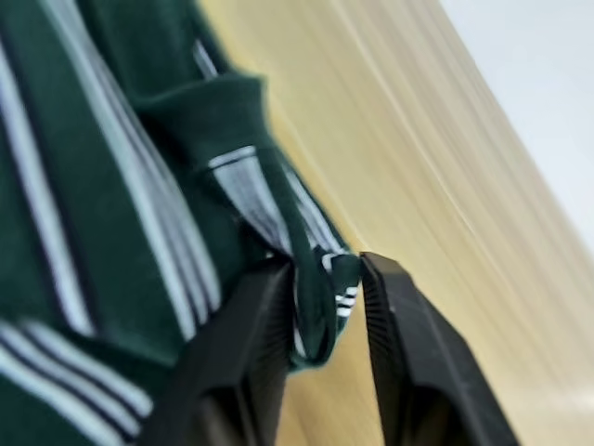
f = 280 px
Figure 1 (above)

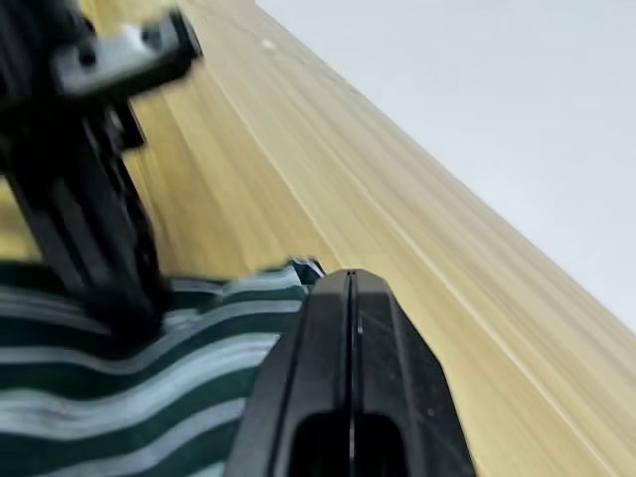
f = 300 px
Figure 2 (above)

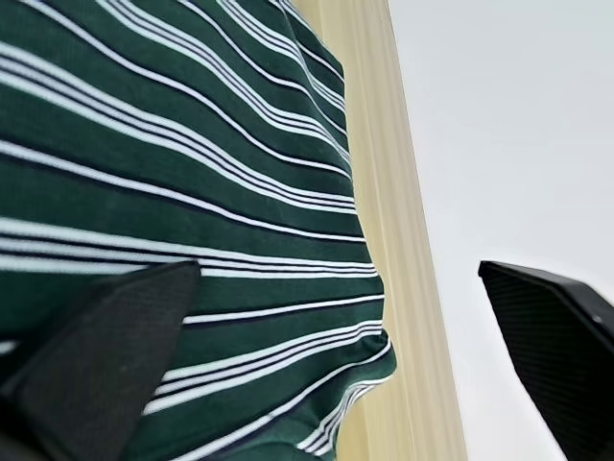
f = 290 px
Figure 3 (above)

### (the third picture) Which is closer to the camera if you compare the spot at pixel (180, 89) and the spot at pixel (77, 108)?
The spot at pixel (77, 108), by the look of it.

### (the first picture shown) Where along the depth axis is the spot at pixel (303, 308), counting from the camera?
Roughly 0.085 m.

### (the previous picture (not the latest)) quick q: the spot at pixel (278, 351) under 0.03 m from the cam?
no

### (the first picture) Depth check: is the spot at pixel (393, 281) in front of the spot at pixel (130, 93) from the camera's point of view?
yes

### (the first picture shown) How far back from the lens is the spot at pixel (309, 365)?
0.087 m.

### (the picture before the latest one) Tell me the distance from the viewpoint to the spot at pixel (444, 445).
The camera is 0.051 m from the spot at pixel (444, 445).

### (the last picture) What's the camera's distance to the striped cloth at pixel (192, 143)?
It's roughly 0.105 m from the lens.

